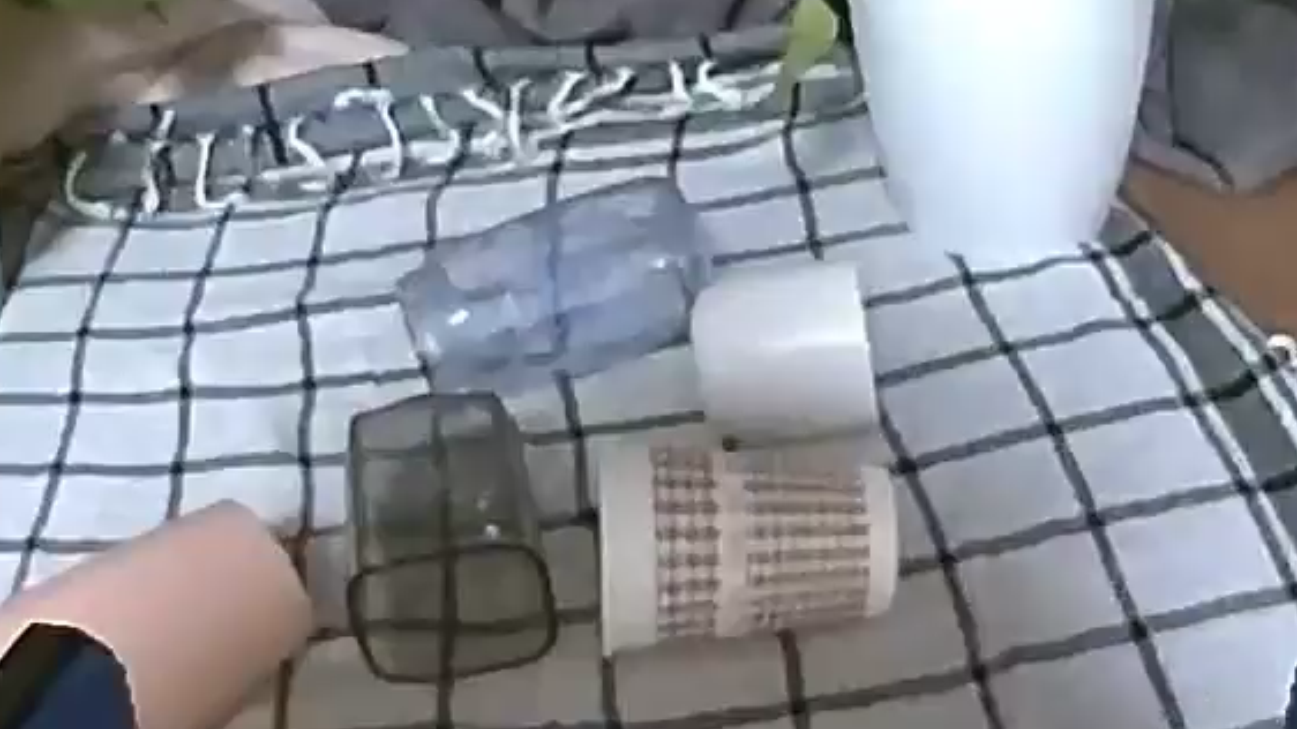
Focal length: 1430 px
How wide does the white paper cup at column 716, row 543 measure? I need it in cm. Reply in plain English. To fit around the white paper cup at column 716, row 543, the fingers should spread 5.6 centimetres.
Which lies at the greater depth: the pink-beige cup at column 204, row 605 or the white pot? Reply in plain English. Checking the pink-beige cup at column 204, row 605 against the white pot, the farther from the camera turns out to be the white pot.
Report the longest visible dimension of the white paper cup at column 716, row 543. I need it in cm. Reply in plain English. The overall length of the white paper cup at column 716, row 543 works out to 9.2 centimetres.
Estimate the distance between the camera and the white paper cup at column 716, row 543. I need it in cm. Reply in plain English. The image puts the white paper cup at column 716, row 543 at a depth of 42.7 centimetres.
